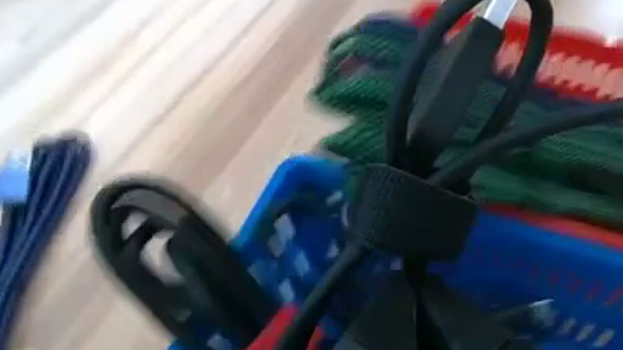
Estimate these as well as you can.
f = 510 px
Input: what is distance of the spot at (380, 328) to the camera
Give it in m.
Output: About 0.076 meters.
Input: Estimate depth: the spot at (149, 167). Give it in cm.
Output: About 27.5 centimeters.
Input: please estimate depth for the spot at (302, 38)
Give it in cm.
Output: About 33.4 centimeters.
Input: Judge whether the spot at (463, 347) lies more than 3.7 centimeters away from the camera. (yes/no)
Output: Yes.
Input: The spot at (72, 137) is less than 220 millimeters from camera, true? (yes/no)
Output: No.
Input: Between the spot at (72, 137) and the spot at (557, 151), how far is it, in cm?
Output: About 23.5 centimeters.
